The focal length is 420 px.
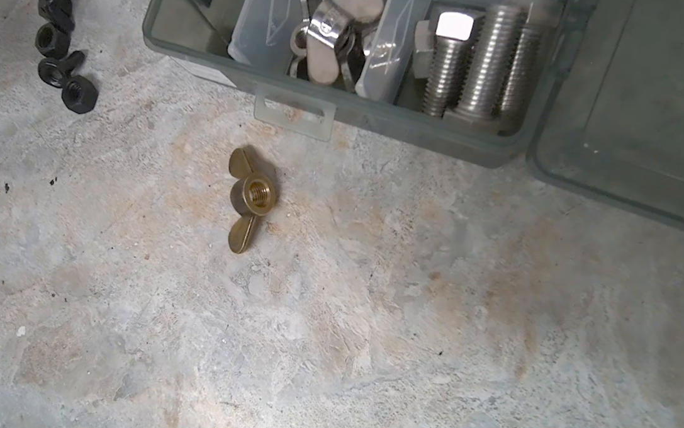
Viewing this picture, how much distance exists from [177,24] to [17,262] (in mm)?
207

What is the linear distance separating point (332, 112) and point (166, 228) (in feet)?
0.45

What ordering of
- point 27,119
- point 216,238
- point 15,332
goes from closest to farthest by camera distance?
1. point 216,238
2. point 15,332
3. point 27,119

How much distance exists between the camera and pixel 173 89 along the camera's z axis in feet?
0.92

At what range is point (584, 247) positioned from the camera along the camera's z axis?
0.21 m

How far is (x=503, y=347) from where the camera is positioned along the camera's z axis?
0.682 feet

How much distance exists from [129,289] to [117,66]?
15.0 centimetres

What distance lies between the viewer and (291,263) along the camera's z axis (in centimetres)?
24.0

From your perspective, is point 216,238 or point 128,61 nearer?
point 216,238

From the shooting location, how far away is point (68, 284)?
278mm

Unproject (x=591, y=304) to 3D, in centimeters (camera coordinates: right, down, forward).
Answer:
(11.2, 3.9, 20.3)

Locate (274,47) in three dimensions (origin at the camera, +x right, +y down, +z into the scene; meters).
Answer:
(-0.037, -0.081, 0.227)

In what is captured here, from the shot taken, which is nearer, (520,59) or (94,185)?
(520,59)

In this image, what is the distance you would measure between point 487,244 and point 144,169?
217 millimetres

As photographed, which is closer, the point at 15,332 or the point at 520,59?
the point at 520,59

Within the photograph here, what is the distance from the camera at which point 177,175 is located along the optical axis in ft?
0.88

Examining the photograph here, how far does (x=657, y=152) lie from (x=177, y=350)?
26.7cm

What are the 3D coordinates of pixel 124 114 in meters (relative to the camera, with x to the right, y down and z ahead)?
(-0.154, -0.064, 0.287)

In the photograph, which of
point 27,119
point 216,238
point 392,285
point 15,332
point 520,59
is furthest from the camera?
point 27,119

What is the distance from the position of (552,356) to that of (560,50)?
12.4 cm

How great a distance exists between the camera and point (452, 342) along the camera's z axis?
21.4cm

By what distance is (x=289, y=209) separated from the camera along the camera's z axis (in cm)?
24.6

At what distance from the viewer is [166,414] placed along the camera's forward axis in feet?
0.80
